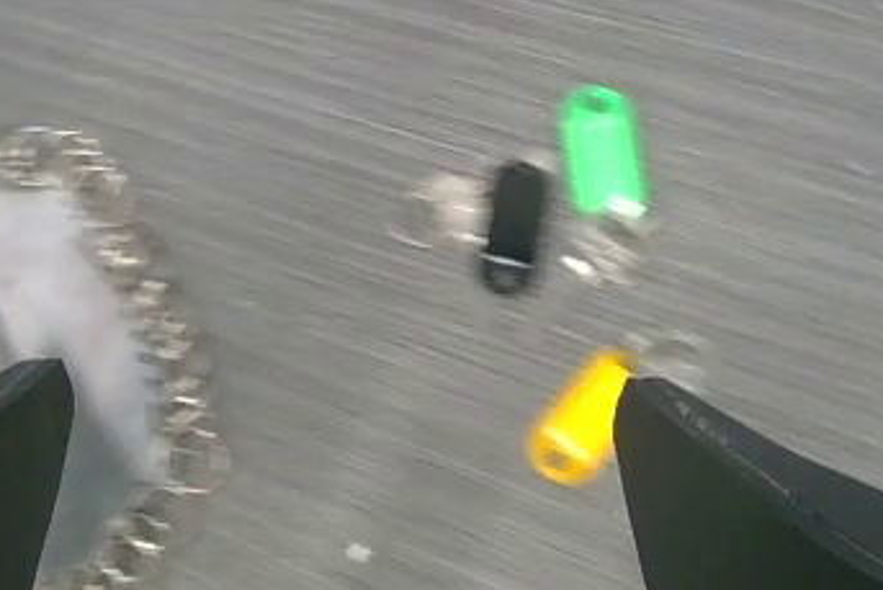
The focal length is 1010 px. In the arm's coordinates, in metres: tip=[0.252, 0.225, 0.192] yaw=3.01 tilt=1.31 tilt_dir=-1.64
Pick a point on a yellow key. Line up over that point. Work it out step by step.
Yellow key: at (575, 418)
Going straight down, the gripper lands at: (470, 576)
Error right in the image ~ 0.035 m
Error up in the image ~ 0.046 m
Image right, in the arm's axes = (cos(yaw), sin(yaw)) = (cos(3.01), sin(3.01)) = (-0.991, 0.131)
Image up, in the arm's axes = (-sin(yaw), cos(yaw)) = (-0.131, -0.991)
Move = error right * image right + error up * image up = 0.035 * (-0.991, 0.131) + 0.046 * (-0.131, -0.991) = (-0.041, -0.041) m
New position = tip + move = (0.252, 0.225) + (-0.041, -0.041) = (0.211, 0.184) m
Length of the move = sqrt((-0.041)**2 + (-0.041)**2) = 0.058 m
Lined up before moving (within 0.02 m)? 0.058 >= 0.02, so no
